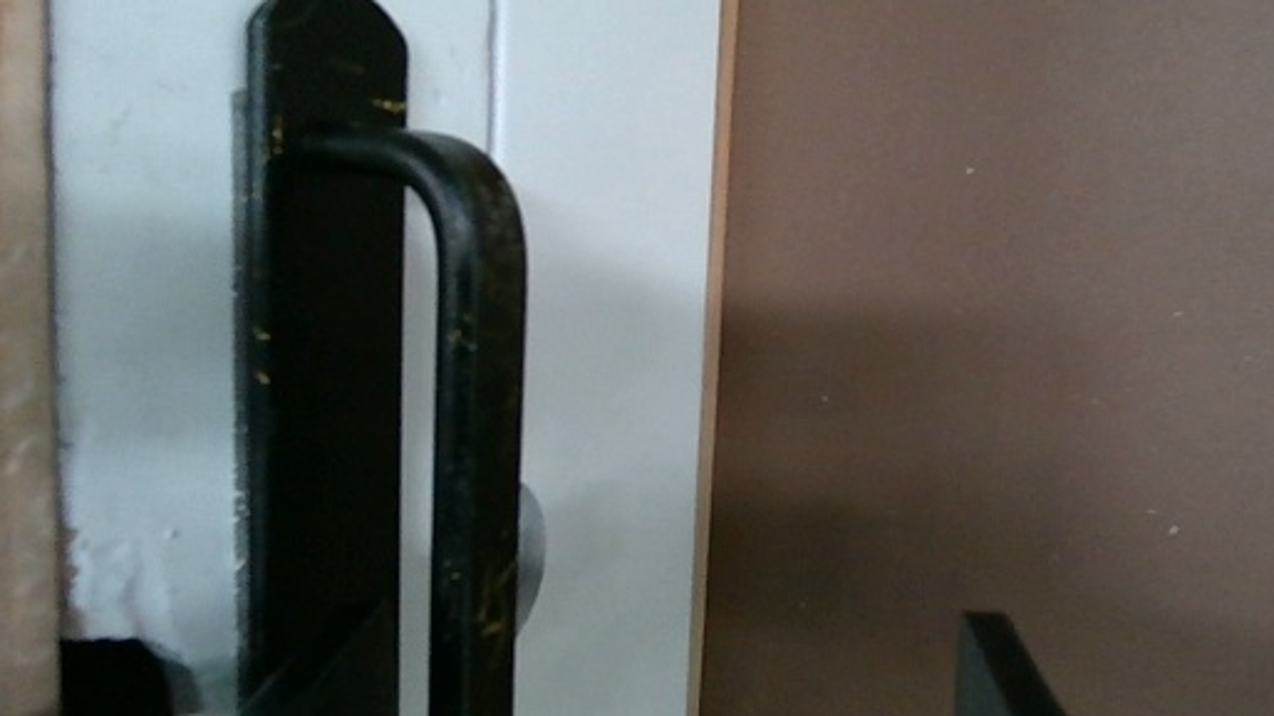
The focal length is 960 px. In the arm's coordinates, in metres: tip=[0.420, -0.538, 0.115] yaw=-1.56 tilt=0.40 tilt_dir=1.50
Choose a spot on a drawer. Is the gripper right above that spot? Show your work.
Drawer: pixel (608, 320)
Going straight down, the gripper lands at: (873, 488)
Gap right in the image: about -0.046 m
Gap up in the image: about 0.054 m
Image right, in the arm's axes = (cos(yaw), sin(yaw)) = (cos(-1.56), sin(-1.56)) = (0.011, -1.000)
Image up, in the arm's axes = (-sin(yaw), cos(yaw)) = (1.000, 0.011)
Move = gap right * image right + gap up * image up = -0.046 * (0.011, -1.000) + 0.054 * (1.000, 0.011) = (0.053, 0.047) m
Target = tip + move = (0.420, -0.538) + (0.053, 0.047) = (0.473, -0.491) m
Length of the move = sqrt(0.053^2 + 0.047^2) = 0.071 m
Lined up (within 0.02 m)? 0.071 >= 0.02, so no
